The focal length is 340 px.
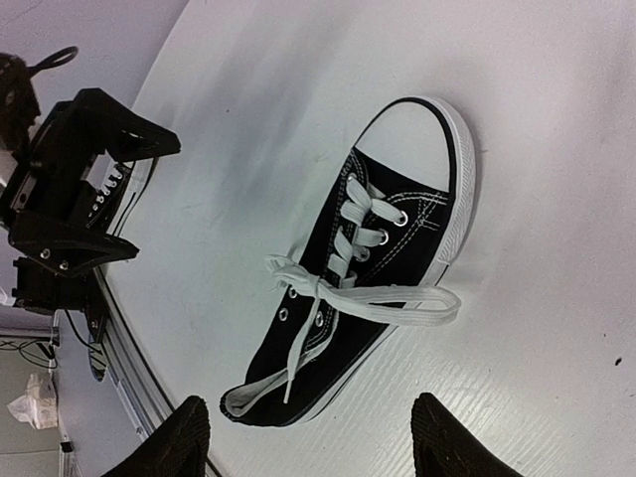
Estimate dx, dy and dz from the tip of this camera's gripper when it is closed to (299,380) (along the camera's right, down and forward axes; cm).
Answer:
(-0.9, 4.0, 11.6)

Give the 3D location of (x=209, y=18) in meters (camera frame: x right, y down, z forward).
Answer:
(-0.162, -0.353, 0.454)

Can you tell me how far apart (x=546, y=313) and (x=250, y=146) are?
288mm

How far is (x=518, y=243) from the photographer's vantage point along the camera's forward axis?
0.18 meters

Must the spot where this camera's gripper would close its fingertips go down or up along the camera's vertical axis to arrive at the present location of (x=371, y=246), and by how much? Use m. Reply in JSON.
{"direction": "up", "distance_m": 0.047}

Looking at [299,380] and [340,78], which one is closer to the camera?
[299,380]

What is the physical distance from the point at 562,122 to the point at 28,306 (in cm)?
65.5

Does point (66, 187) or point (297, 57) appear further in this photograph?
point (297, 57)

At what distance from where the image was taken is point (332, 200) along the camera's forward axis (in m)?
0.22

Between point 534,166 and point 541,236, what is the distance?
43 mm

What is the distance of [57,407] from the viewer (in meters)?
0.66

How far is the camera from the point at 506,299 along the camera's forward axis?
0.18 metres

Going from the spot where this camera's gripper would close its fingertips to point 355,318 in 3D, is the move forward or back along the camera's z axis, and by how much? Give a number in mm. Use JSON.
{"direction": "forward", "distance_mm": 109}

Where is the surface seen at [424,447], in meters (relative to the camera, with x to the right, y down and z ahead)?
(0.032, 0.058, 0.080)

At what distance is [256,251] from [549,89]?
263mm

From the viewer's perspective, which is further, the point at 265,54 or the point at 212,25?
the point at 212,25

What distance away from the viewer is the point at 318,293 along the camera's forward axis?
0.607 feet

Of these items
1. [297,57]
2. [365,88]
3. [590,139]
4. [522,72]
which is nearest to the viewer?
[590,139]

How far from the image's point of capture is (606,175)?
146mm

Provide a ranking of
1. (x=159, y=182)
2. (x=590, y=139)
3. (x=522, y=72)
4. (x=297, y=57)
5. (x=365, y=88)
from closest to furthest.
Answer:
(x=590, y=139), (x=522, y=72), (x=365, y=88), (x=297, y=57), (x=159, y=182)

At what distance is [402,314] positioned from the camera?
6.37 inches

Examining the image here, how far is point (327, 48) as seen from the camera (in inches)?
11.38

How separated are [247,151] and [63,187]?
0.597ft

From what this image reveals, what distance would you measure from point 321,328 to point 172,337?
0.25 meters

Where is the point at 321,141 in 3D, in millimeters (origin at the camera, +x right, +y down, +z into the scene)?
(9, -80, 275)

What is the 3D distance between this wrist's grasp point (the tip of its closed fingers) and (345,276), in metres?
0.10

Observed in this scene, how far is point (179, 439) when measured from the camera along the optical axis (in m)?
0.07
